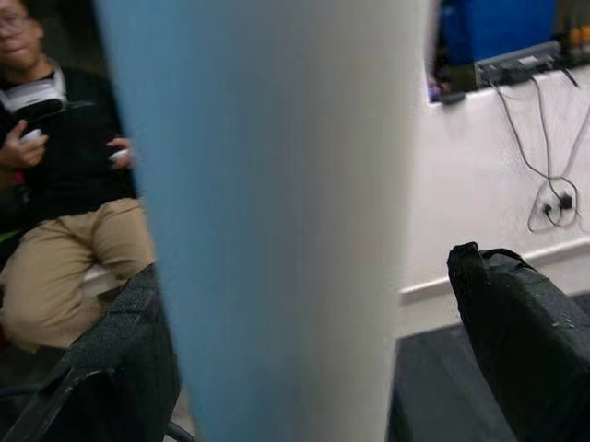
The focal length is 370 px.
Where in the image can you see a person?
(64, 184)

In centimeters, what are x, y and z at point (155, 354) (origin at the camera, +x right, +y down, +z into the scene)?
(-2.7, 2.6, 7.0)

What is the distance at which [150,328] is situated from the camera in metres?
0.07

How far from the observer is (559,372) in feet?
0.20

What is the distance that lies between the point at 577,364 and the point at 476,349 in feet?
0.08

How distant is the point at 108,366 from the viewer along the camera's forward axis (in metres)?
0.06

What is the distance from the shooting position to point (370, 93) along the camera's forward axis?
0.05 meters

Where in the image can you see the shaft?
[277, 229]

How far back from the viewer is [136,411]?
0.07 meters

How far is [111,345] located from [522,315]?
0.08 m

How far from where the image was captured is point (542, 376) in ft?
0.21

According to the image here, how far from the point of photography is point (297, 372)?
0.208 feet

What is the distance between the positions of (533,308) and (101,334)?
0.08 metres

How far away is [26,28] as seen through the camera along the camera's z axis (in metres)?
1.06

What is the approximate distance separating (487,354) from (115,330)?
0.251 feet

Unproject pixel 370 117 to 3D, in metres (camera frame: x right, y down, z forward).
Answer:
(0.011, -0.015, 0.055)
